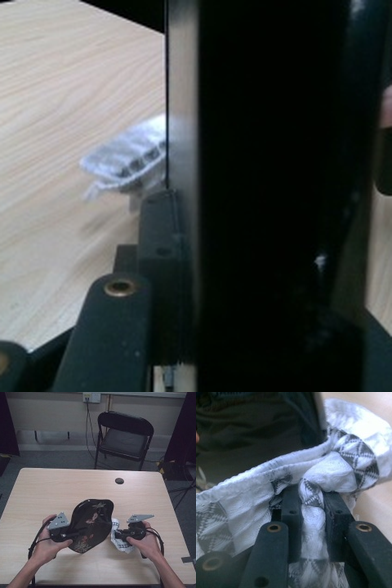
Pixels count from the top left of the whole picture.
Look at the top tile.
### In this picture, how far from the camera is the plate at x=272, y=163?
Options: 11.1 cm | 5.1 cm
5.1 cm

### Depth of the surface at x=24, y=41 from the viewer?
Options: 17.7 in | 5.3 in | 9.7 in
17.7 in

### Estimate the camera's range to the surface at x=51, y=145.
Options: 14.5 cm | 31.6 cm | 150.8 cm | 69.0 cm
31.6 cm

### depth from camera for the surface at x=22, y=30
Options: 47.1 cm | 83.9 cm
47.1 cm

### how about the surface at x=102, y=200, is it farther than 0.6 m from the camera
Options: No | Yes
No

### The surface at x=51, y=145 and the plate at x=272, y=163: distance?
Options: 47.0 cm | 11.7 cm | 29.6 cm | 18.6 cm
29.6 cm

